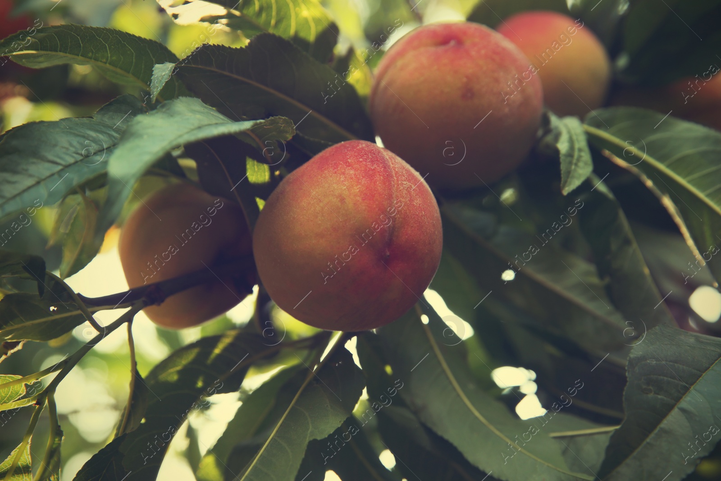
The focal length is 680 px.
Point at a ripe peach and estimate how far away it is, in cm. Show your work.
Position in the image: (348, 239)
Endpoints: (282, 308), (414, 171)
Apparent span = √((414 − 282)² + (308 − 171)²) = 190 px
Actual span ≈ 6.8 cm
Depth = focal length × actual span / apparent span = 680 × 6.8 / 190 = 24.3 cm
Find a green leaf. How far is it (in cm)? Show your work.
Position in the image: (277, 88)
Endpoints: (183, 59), (369, 120)
Apparent span = √((369 − 183)² + (120 − 59)²) = 196 px
Actual span ≈ 8.0 cm
Depth = focal length × actual span / apparent span = 680 × 8.0 / 196 = 27.8 cm
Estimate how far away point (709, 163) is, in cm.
30.8
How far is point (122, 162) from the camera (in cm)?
18.6
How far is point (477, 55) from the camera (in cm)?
29.3
